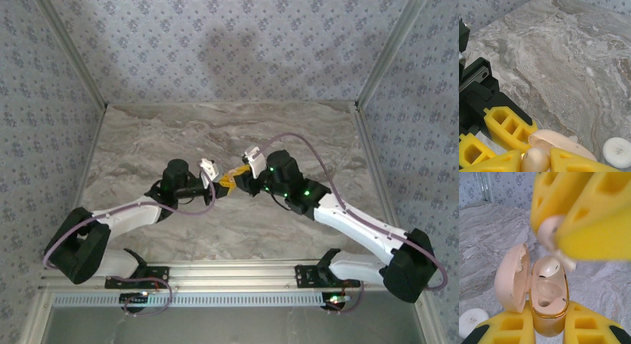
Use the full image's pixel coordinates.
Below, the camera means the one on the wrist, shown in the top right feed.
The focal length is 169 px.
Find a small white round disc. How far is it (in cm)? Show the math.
Location: (619, 152)
Endpoints: (609, 162), (629, 142)
Size in pixels = √((629 - 609)² + (162 - 142)²) = 28 px
Actual size ≈ 4.7 cm
Distance from the camera = focal length · actual size / size in pixels = 169 · 4.7 / 28 = 28.4 cm
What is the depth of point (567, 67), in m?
0.43
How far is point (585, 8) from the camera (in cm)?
58.3
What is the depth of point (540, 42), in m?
0.51
